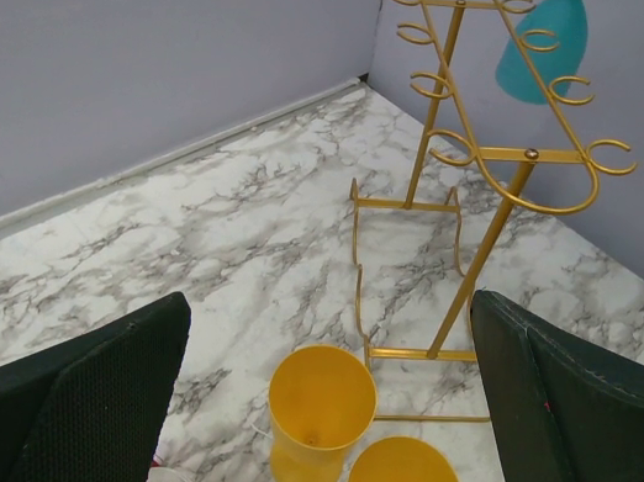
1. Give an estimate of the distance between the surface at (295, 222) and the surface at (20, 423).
62.8cm
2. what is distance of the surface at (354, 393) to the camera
40.8cm
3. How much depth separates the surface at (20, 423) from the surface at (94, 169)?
63.5cm
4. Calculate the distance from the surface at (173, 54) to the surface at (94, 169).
19.8cm
